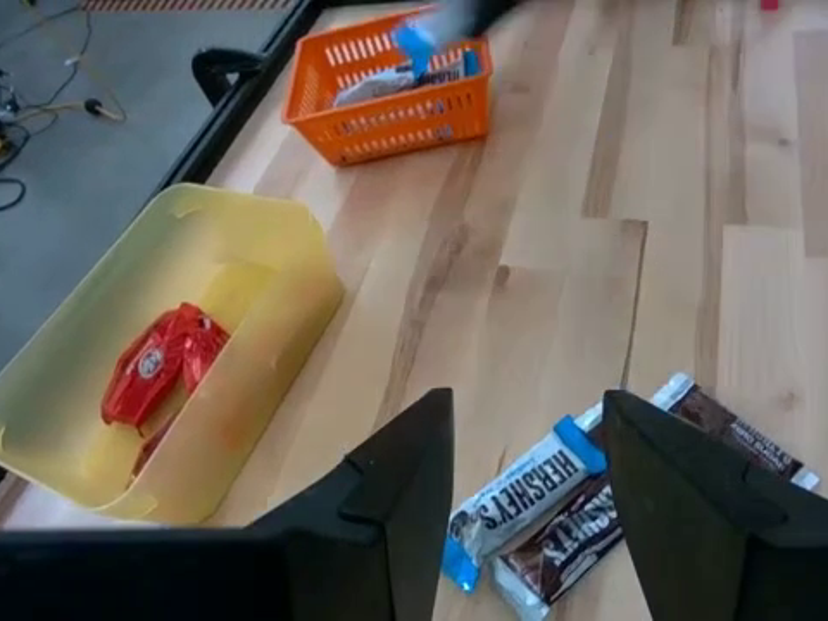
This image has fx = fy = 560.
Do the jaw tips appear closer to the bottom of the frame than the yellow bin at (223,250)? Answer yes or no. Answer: Yes.
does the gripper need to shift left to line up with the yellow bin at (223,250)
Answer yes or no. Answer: Yes
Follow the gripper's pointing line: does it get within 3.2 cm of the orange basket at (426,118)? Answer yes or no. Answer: No
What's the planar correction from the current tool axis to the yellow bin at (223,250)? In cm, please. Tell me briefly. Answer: Go 19.1 cm left and 3.5 cm down.
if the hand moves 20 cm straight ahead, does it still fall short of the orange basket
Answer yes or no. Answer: Yes
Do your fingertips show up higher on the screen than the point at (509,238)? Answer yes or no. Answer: No.
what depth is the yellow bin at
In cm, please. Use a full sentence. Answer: The yellow bin appears at a camera distance of 39.2 cm.
